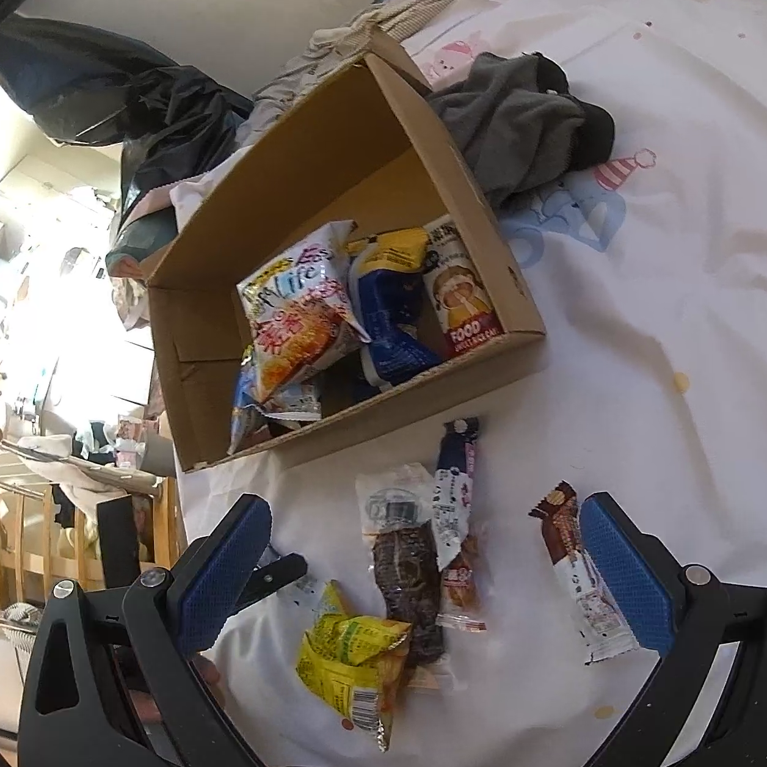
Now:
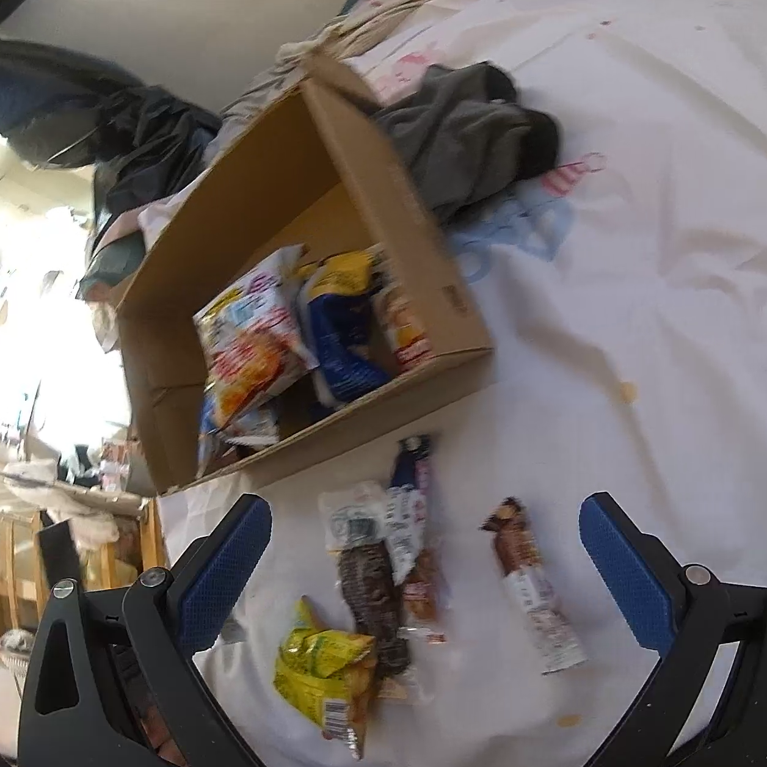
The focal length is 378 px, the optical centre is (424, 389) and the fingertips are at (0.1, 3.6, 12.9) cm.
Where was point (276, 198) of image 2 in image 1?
[325, 173]
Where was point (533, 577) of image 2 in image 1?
[584, 563]
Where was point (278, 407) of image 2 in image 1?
[321, 383]
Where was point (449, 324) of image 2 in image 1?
[517, 303]
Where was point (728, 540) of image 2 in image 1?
out of view
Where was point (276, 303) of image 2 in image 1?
[328, 276]
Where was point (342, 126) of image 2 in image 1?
[405, 101]
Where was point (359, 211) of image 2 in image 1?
[432, 183]
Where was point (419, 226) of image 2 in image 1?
[481, 206]
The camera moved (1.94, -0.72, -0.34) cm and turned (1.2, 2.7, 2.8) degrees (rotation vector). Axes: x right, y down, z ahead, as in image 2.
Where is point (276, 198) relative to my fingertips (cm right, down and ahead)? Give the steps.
In image 1: (325, 173)
Lens distortion: too large to triangulate
Estimated depth ~ 24.7 cm
Right of the camera ~ -11.4 cm
Down from the camera ~ -14.7 cm
From the fingertips = (right, down, depth) - fingertips = (-11.4, -14.7, 24.7) - (0.1, 3.6, 12.9) = (-11.5, -18.3, 11.8) cm
Between the fingers? no
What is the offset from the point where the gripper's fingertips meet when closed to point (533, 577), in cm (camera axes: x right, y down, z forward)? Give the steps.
In image 1: (584, 563)
Lens distortion: too large to triangulate
Estimated depth ~ 15.0 cm
Right of the camera ~ 4.9 cm
Down from the camera ~ 8.4 cm
From the fingertips = (right, down, depth) - fingertips = (4.9, 8.4, 15.0) - (0.1, 3.6, 12.9) = (4.8, 4.8, 2.1) cm
Between the fingers? no
